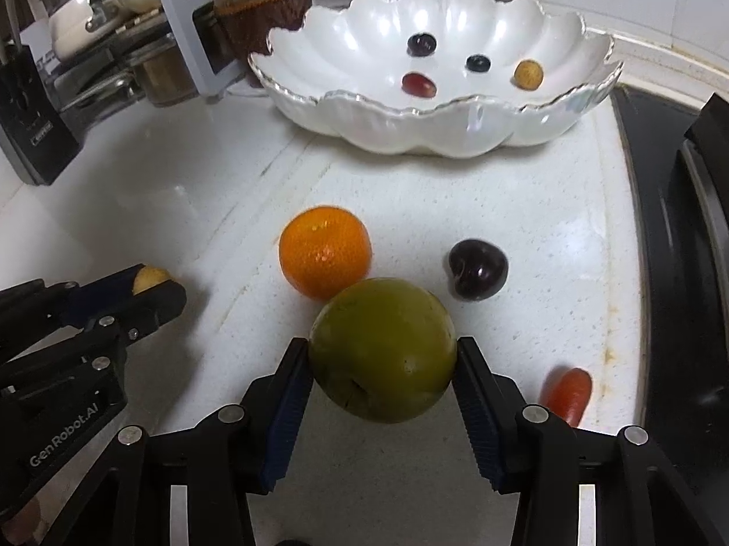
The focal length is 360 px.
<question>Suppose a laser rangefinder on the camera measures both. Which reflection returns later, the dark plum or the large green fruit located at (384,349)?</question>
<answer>the dark plum</answer>
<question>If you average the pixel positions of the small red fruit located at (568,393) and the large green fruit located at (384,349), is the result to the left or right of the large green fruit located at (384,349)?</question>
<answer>right</answer>
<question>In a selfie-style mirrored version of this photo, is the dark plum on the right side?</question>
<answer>no</answer>
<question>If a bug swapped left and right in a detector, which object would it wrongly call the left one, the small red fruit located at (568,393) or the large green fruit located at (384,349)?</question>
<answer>the small red fruit</answer>
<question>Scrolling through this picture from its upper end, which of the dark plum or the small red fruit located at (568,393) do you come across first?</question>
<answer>the dark plum</answer>
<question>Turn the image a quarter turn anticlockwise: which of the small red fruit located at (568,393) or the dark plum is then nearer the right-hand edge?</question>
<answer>the small red fruit</answer>
